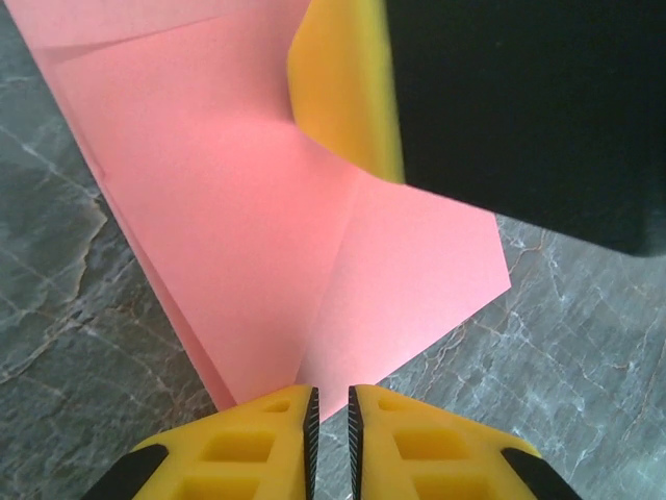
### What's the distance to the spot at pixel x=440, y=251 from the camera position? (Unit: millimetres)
approx. 115 millimetres

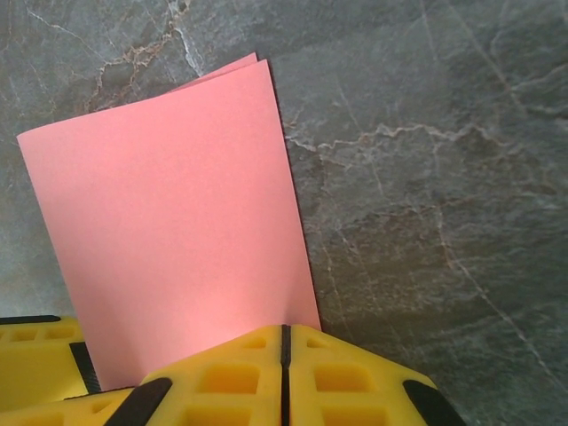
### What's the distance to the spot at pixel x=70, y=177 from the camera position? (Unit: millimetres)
approx. 112 millimetres

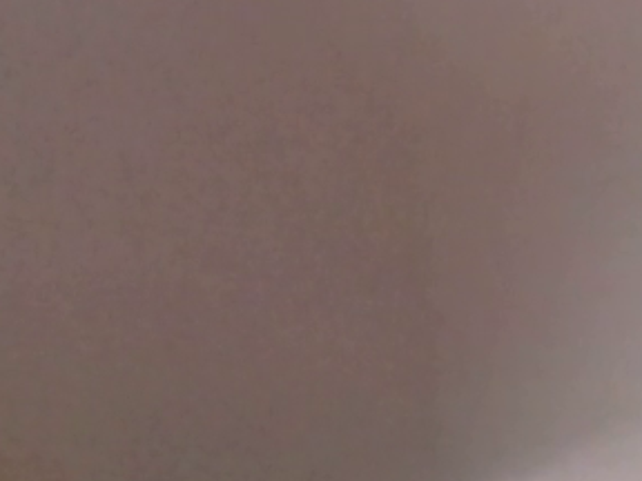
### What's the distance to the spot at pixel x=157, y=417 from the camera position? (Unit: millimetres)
approx. 89 millimetres

